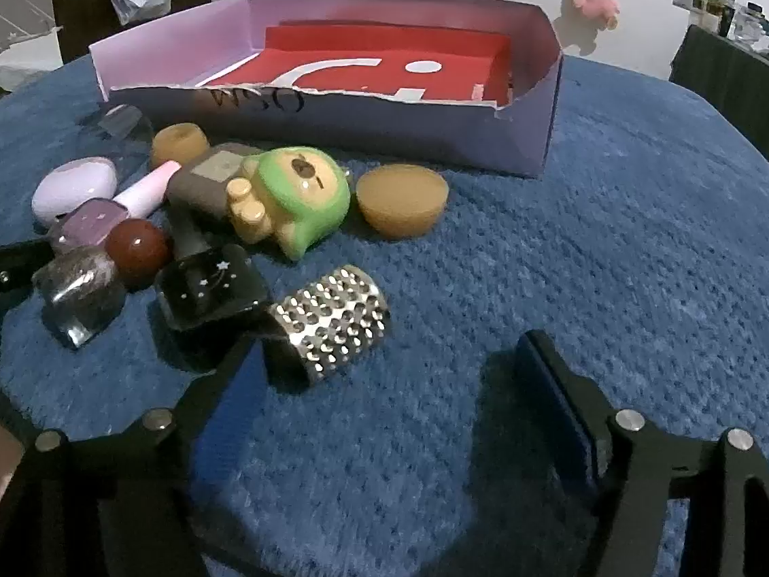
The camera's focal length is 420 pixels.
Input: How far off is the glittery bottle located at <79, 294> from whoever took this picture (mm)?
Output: 111mm
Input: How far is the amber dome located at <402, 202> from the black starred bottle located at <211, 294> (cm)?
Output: 8.0cm
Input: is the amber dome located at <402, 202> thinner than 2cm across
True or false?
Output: false
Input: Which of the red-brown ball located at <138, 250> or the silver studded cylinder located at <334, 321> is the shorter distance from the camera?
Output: the silver studded cylinder
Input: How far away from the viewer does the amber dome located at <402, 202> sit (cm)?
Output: 16.2cm
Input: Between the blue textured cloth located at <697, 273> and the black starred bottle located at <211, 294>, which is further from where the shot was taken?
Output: the blue textured cloth
